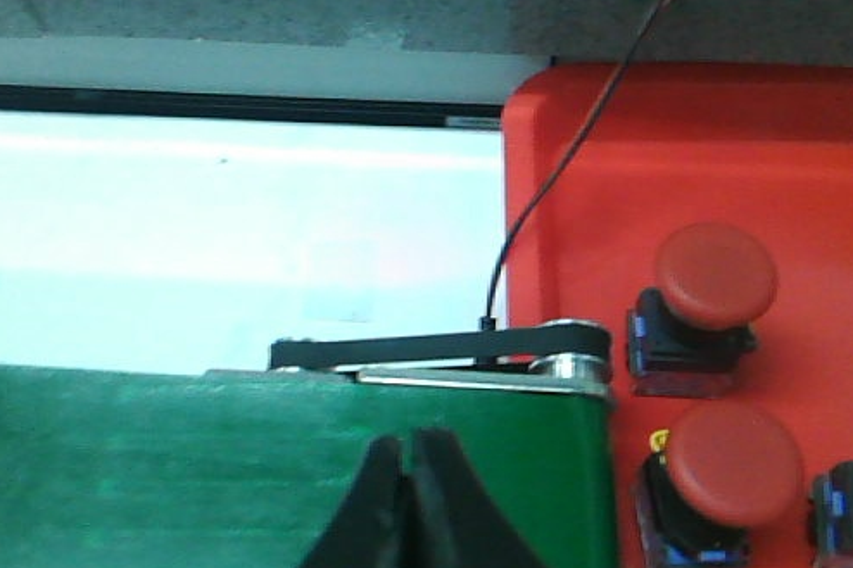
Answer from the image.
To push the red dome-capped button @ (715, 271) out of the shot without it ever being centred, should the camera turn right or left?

left

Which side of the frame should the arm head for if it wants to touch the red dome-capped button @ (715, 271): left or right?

right

